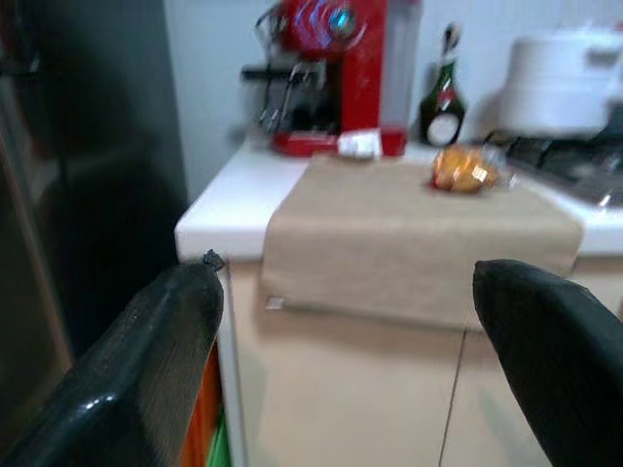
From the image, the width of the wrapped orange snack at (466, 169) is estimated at 8 cm.
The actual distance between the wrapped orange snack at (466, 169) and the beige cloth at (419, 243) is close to 14 cm.
